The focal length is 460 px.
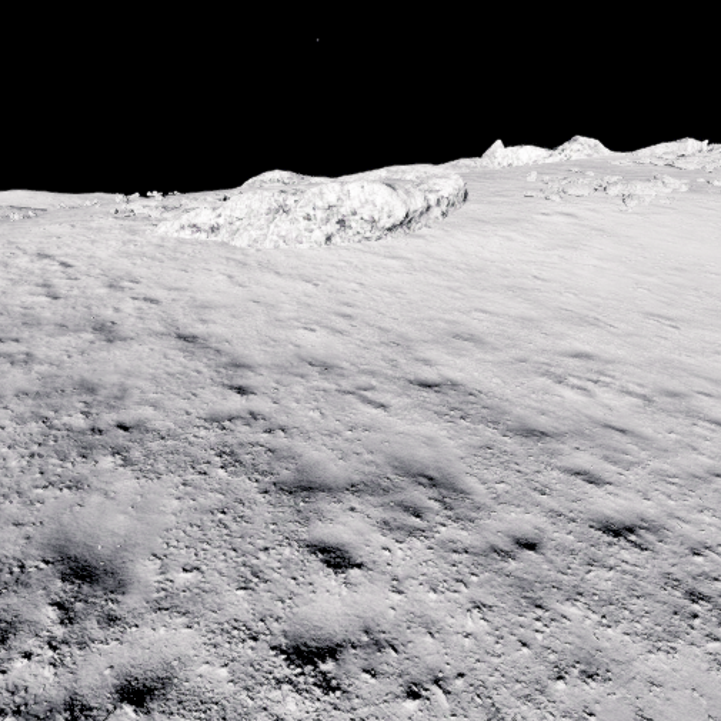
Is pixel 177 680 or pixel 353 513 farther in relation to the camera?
pixel 353 513

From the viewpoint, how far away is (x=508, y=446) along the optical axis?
7.49m

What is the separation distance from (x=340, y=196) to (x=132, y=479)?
15011 mm

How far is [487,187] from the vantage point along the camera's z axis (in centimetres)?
2661

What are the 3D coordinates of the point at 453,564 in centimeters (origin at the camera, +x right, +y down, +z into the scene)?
(100, 219, 514)

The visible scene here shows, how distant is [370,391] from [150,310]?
23.6ft

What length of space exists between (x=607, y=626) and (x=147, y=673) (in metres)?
4.17

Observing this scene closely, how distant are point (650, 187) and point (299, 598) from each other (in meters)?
28.5

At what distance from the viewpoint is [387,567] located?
16.4 ft

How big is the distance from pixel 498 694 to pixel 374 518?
2.11 m

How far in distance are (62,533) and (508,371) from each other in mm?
8401

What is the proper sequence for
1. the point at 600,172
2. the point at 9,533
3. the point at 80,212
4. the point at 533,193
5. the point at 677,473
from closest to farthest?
1. the point at 9,533
2. the point at 677,473
3. the point at 533,193
4. the point at 80,212
5. the point at 600,172

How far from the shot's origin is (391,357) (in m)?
10.3

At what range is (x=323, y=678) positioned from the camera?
3.92 metres

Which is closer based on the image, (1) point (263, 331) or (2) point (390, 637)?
(2) point (390, 637)

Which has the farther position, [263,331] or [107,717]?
[263,331]

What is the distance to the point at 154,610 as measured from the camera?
4285mm

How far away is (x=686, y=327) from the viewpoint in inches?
517

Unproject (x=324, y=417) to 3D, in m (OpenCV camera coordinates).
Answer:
(-0.61, 0.93, 7.78)

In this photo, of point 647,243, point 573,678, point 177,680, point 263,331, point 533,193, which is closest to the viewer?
point 177,680

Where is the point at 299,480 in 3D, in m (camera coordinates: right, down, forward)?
(-0.82, 1.57, 6.21)

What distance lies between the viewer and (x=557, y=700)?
397cm

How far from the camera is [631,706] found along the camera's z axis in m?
4.00
